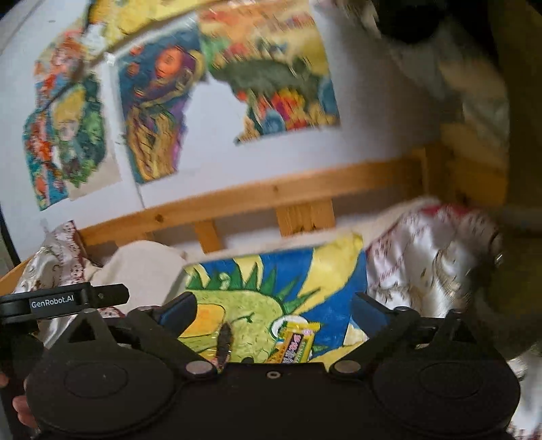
What's the range from the camera to pixel (308, 54)?
around 445 mm
Of the two, pixel (278, 278) and pixel (252, 164), which one is farther back?
pixel (252, 164)
Checking: how far is pixel (374, 114) from my camera right now?
around 483 mm
Let me know the depth of pixel (151, 159).
around 570 mm
